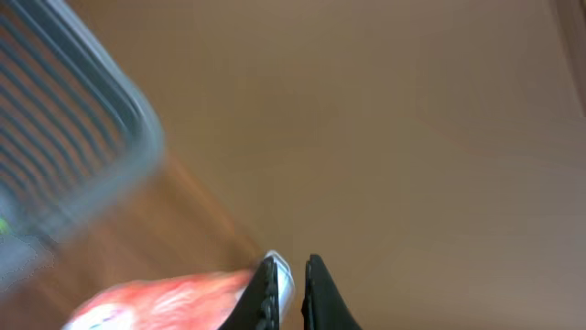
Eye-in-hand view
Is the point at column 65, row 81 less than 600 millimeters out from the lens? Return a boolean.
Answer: True
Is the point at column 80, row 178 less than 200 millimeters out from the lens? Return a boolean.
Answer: False
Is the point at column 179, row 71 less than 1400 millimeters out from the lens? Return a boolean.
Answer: True
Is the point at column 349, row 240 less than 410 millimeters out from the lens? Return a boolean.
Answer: False
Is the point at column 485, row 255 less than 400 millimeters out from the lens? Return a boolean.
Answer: False
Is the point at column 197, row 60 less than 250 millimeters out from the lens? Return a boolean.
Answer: False
